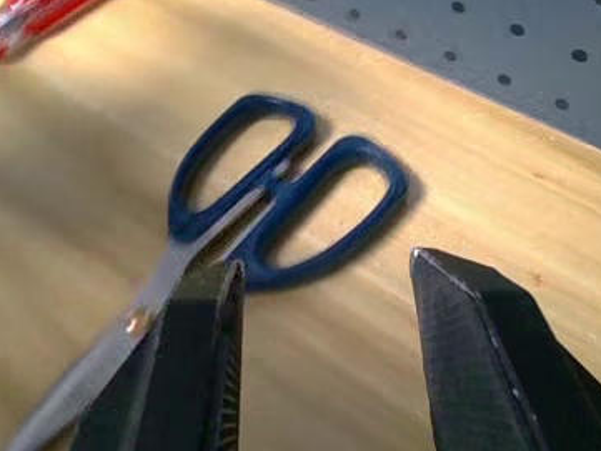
**Question:** Relative to the camera, is the spot at <160, 115> nearer than the spot at <551, 248>?
**Answer:** no

**Question:** Can you estimate how far the scissors @ <258, 195> is from the spot at <202, 118>?
**Answer:** Roughly 5.4 centimeters in a straight line.

**Question:** Estimate the camera's range to the spot at <163, 398>.
**Answer:** Roughly 6.4 centimeters from the viewpoint.

**Question:** What distance separates the scissors @ <258, 195> from the camera?
**Answer:** 25.3 centimeters from the camera.

**Question:** farther from camera: the spot at <202, 118> or the spot at <546, 197>?
**Answer:** The spot at <202, 118> is farther.

